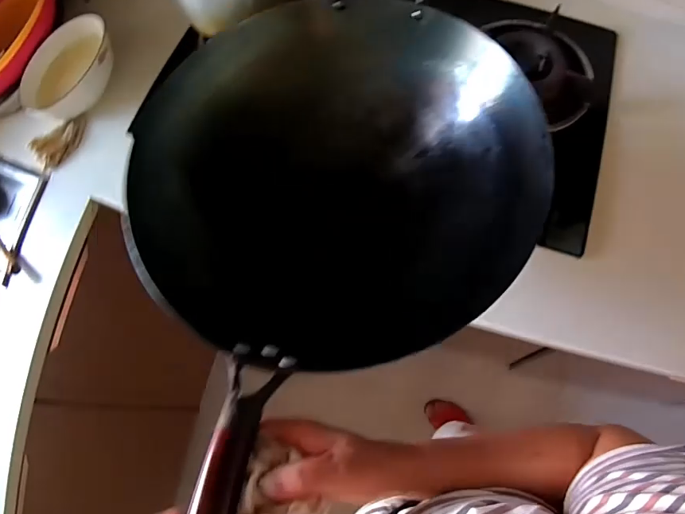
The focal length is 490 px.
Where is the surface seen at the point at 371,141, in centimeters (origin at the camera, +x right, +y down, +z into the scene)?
(2.8, -11.6, 48.5)

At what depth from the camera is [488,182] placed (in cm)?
43.5

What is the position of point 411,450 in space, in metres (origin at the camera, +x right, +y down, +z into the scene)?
(0.046, 0.141, 0.335)

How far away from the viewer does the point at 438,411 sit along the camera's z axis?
1313 millimetres

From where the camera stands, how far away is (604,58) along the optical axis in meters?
0.630

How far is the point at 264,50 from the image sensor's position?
45.2 cm

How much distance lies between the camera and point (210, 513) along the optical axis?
27.3cm

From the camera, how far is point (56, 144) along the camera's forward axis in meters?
0.763

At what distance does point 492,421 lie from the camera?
1.330 m

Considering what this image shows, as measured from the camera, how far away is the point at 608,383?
1195 millimetres

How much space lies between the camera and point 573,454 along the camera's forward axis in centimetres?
33.5

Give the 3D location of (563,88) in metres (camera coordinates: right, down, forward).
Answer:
(0.301, -0.238, 0.604)
